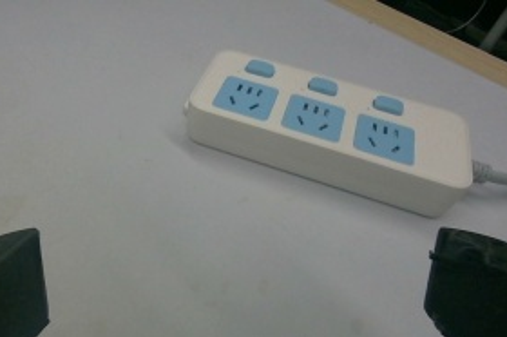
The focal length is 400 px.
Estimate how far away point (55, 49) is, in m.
0.305
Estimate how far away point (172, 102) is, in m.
0.279
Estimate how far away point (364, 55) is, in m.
0.339
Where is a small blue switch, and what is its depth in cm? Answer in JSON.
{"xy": [261, 67], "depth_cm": 25.6}
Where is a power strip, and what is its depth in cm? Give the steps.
Pixel: (357, 138)
Edges: (196, 88), (471, 174)
Size in the image = √((471 - 196)² + (174 - 88)²) = 288 px
Physical size ≈ 16.5 cm
Depth = focal length · physical size / size in the image = 400 · 16.5 / 288 = 22.9 cm
